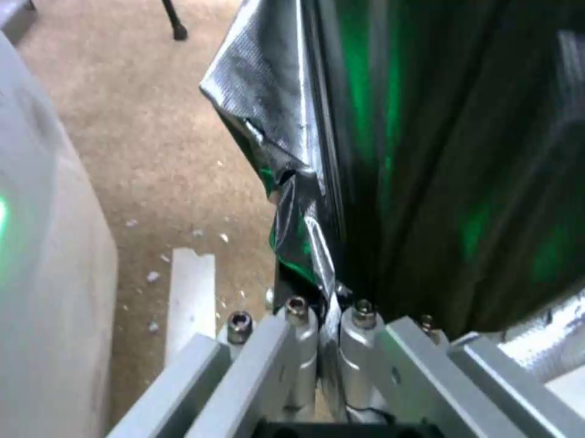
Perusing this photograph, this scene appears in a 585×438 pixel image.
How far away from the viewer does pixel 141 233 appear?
15.63 inches

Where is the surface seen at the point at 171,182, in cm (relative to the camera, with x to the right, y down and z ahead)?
(-18.1, -4.2, 44.9)

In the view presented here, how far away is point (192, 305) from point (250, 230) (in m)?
0.11

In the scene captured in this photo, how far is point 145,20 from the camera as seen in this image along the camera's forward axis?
729 millimetres

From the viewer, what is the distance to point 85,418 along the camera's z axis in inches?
8.77

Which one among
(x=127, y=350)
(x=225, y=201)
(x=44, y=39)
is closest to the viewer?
(x=127, y=350)

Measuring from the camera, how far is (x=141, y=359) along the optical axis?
1.035 feet

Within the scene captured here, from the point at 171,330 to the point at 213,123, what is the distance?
296 mm

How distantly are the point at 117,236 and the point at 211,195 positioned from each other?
0.13 m

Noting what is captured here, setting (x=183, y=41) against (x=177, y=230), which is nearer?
(x=177, y=230)

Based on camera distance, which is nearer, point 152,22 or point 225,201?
point 225,201

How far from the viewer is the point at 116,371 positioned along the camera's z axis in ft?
1.00

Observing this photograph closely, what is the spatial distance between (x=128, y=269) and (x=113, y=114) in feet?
0.88

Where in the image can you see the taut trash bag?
[439,151]

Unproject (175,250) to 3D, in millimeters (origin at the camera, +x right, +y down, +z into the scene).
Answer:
(-151, 31, 387)

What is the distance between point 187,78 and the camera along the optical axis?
0.60 metres

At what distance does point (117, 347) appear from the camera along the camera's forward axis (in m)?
0.32

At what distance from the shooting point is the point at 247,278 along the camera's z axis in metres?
0.37
